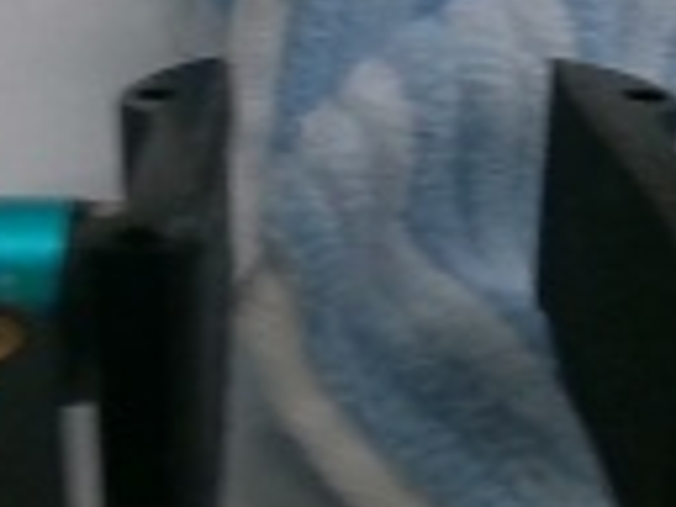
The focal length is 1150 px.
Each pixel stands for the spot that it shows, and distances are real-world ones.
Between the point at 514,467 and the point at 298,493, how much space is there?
0.76 inches

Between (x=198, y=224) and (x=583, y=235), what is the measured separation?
3.5 cm

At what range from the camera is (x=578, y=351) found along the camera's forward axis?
0.315 ft

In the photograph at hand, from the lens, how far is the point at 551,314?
0.335ft

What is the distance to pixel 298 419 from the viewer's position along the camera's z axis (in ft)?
0.328

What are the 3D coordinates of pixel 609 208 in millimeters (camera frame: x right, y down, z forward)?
(21, -4, 90)

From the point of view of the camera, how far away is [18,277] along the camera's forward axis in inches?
3.07

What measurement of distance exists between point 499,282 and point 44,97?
58 millimetres

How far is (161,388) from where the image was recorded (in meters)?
0.076

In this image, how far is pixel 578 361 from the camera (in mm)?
96

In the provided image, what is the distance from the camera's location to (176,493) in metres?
0.079

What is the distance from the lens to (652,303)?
8.3 centimetres

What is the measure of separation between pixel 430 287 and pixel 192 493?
40mm

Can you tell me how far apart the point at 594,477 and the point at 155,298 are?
0.153ft

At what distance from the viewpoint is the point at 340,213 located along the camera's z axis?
4.34 inches

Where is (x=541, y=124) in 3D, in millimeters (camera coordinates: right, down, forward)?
(21, -13, 118)

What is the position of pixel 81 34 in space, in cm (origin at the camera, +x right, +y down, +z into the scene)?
(-3.2, -2.7, 14.0)
